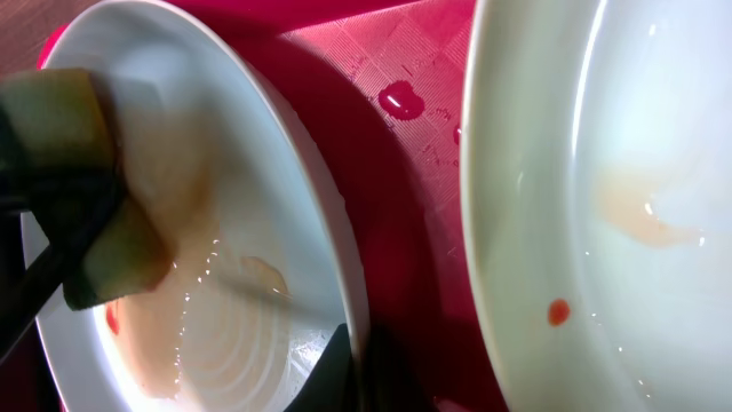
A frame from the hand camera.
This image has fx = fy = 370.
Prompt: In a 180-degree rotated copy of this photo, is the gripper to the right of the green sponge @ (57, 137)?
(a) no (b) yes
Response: (a) no

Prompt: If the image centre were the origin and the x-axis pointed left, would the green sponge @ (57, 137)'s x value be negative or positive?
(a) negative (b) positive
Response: (b) positive

